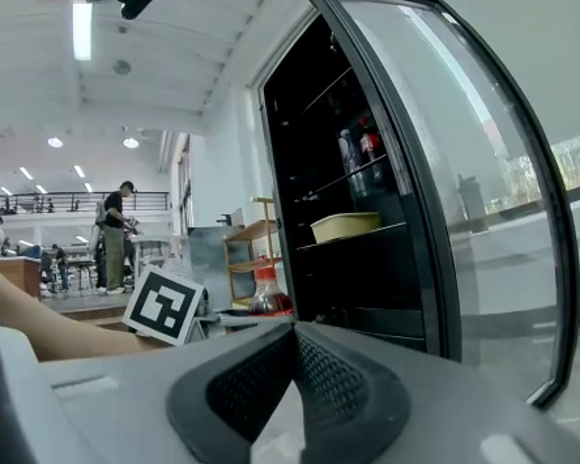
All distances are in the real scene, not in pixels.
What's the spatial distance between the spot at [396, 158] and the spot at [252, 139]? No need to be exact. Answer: About 2.0m.
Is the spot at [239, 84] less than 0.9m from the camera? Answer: No.
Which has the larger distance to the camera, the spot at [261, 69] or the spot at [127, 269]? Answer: The spot at [127, 269].
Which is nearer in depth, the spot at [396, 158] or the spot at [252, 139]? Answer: The spot at [396, 158].
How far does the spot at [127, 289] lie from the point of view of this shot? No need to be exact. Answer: About 2.4m.
